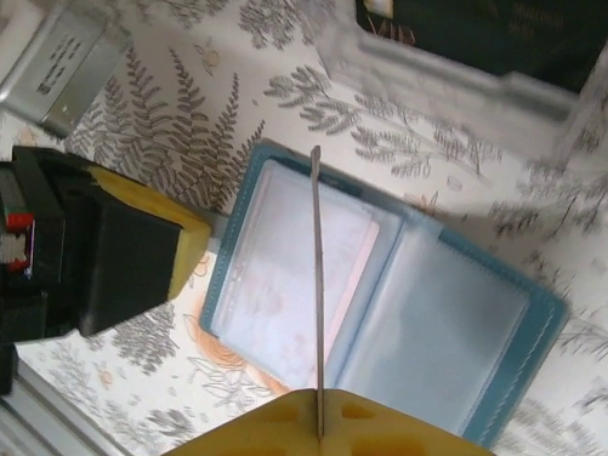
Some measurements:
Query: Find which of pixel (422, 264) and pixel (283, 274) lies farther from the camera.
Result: Pixel (283, 274)
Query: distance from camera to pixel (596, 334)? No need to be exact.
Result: Approx. 17 centimeters
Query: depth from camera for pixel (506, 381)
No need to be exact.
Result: Approx. 18 centimeters
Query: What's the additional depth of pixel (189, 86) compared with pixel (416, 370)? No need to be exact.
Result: Approx. 5 centimeters
